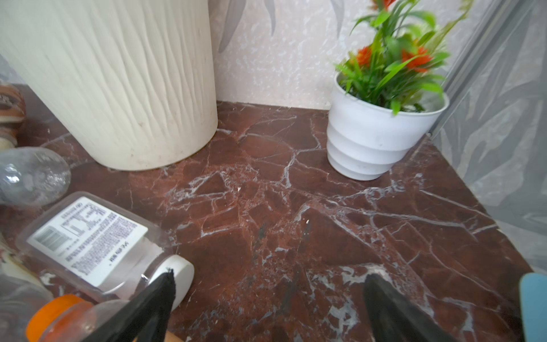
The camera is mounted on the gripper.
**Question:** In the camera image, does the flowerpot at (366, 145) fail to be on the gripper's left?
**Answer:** yes

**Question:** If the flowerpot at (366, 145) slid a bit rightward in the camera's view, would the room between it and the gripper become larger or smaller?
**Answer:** larger

